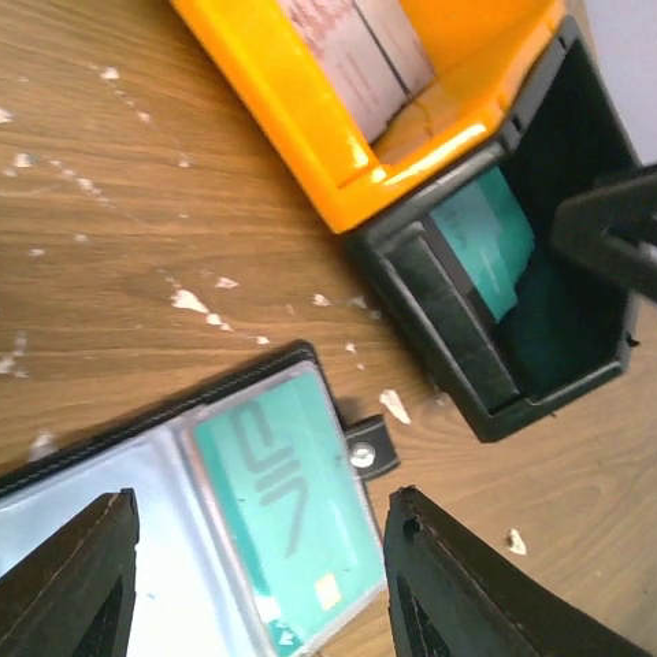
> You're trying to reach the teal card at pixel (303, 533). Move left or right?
Right, as far as I can tell.
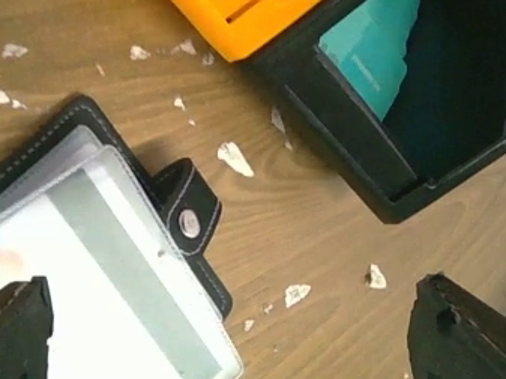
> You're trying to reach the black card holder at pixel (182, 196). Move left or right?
Left, as far as I can tell.
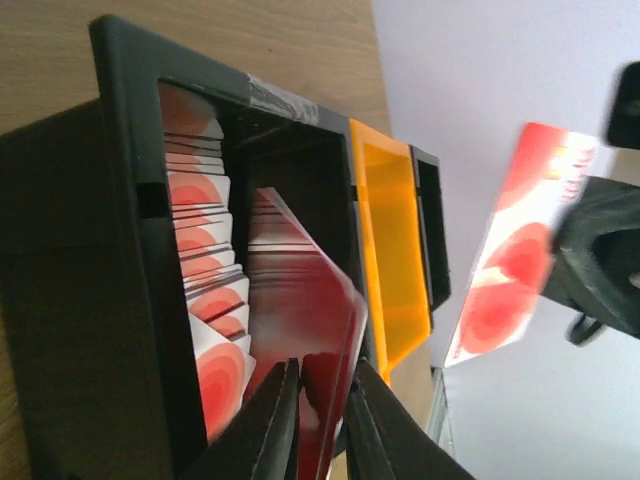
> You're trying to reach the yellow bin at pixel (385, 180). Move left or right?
Right, as far as I can tell.
